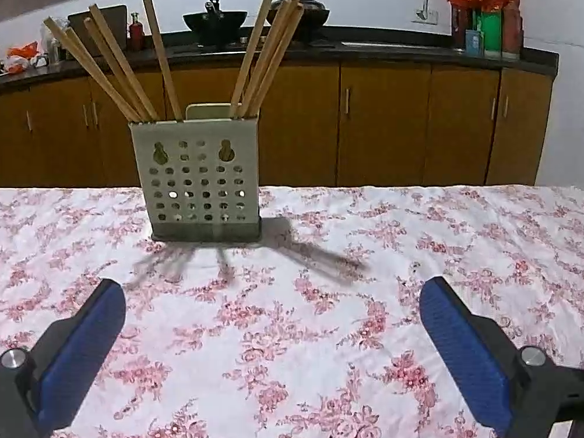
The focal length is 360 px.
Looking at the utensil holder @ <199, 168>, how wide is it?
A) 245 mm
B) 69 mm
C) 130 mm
C
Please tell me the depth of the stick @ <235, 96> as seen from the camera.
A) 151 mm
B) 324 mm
B
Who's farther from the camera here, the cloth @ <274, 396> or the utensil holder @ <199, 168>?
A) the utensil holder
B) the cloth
A
